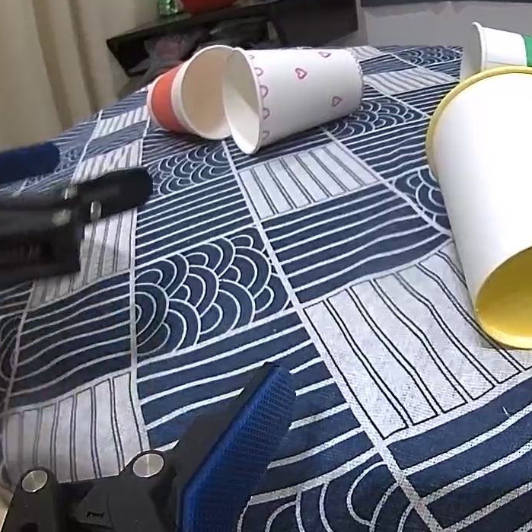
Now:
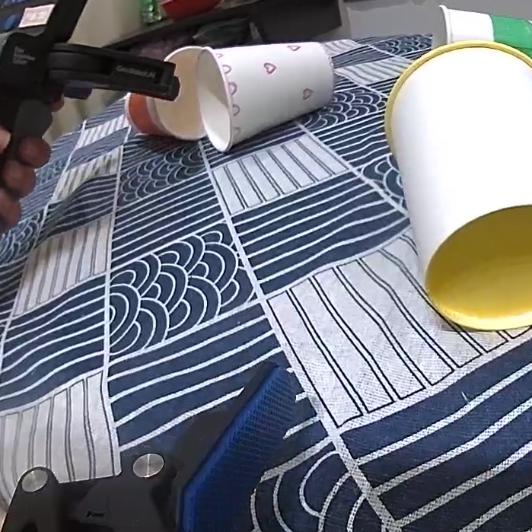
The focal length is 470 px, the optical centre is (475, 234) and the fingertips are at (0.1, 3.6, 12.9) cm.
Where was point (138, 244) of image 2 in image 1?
[164, 243]
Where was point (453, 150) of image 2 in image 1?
[504, 175]
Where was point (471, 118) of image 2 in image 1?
[519, 145]
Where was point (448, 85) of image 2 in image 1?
[496, 110]
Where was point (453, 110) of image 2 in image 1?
[502, 135]
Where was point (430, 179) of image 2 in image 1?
[480, 202]
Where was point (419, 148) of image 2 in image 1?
[467, 171]
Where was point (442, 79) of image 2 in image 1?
[489, 103]
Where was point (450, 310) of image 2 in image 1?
[493, 328]
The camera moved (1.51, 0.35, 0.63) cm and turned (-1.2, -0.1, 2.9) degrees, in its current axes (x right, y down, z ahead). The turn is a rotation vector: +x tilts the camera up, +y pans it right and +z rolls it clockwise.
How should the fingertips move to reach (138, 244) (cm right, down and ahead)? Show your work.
In image 1: (164, 243)
Lens distortion: too large to triangulate
Depth by eye ≈ 20.5 cm
Right of the camera ≈ -18.1 cm
Down from the camera ≈ 0.5 cm
Offset = (right, down, depth) − fingertips = (-18.1, 0.5, 20.5) − (0.1, 3.6, 12.9) = (-18.2, -3.1, 7.6) cm
If I closed now, would that point be between the fingertips? no
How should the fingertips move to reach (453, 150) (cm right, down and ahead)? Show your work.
In image 1: (504, 175)
Lens distortion: small
With the camera's turn undone = (504, 175) rotated by (1.2, 0.1, -2.9) degrees = (502, 164)
Disparity in x = 502 − 453 = 49 px
Pixels from centre = 502 − 475 = 27 px
Depth = (focal length × move right − pixels from centre × move ahead) / disparity = (470 × 1.51 − 27 × 0.63) / 49 = (709.7 − 17.01) / 49 = 692.69 / 49 = 14.1 cm
Right of the camera = (x − centre x) × depth / focal length = (453 − 475) × 14.1 / 470 = -0.7 cm
Down from the camera = (y − centre y) × depth / focal length = (150 − 234) × 14.1 / 470 = -2.5 cm
Offset = (right, down, depth) − fingertips = (-0.7, -2.5, 14.1) − (0.1, 3.6, 12.9) = (-0.8, -6.1, 1.2) cm
If I closed now, would that point be between the fingertips? no
